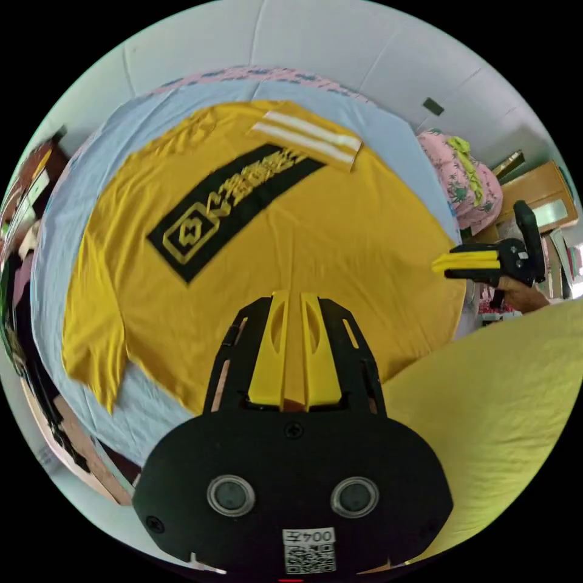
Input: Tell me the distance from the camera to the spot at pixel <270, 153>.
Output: approximately 24.8 cm
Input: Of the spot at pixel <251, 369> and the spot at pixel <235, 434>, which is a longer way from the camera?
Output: the spot at pixel <251, 369>
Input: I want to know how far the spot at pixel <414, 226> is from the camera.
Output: approximately 29.5 cm
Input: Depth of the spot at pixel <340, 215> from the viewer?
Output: approximately 26.1 cm
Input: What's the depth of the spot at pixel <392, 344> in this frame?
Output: approximately 25.9 cm
